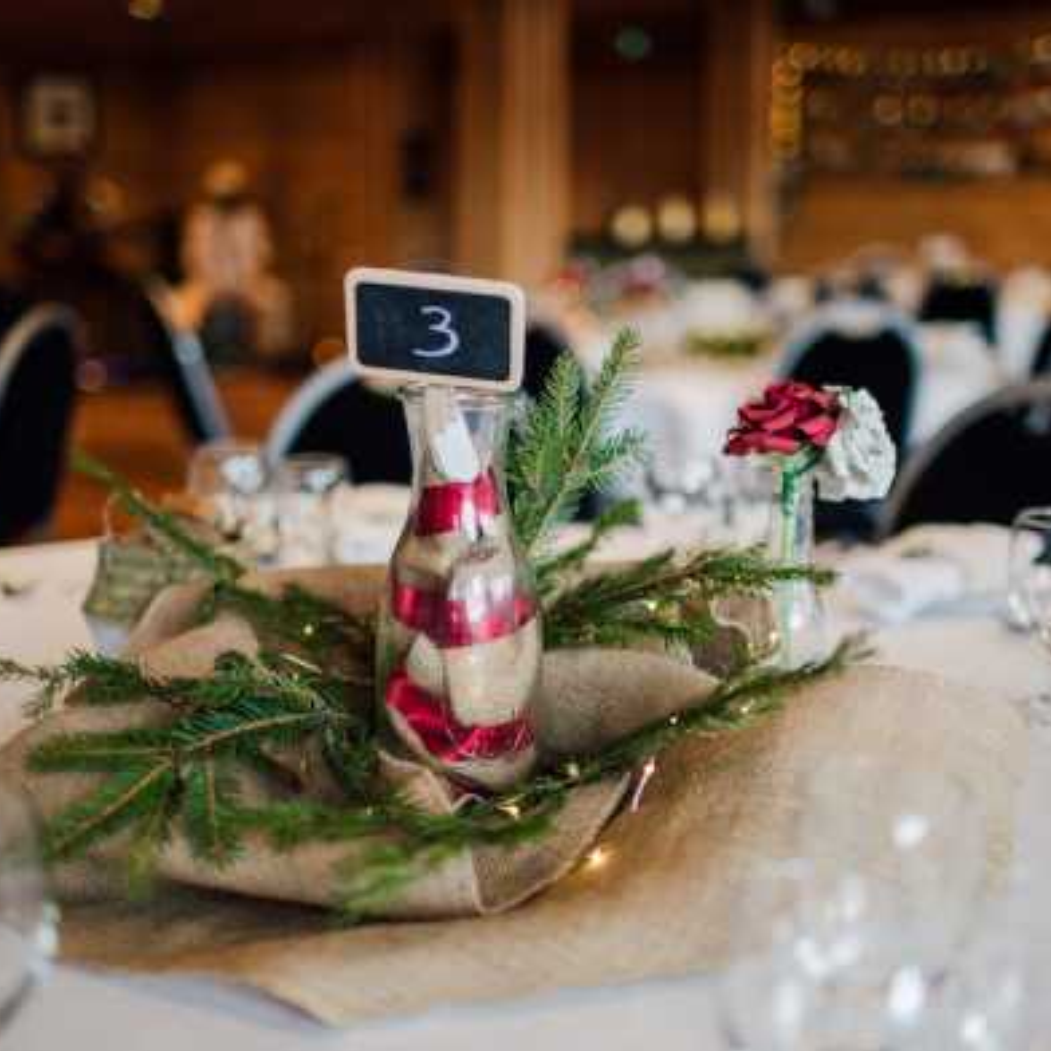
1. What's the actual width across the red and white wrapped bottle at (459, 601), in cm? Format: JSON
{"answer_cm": 9}
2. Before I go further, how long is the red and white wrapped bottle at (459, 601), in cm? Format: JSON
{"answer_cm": 24}
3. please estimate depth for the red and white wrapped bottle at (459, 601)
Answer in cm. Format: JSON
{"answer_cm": 137}
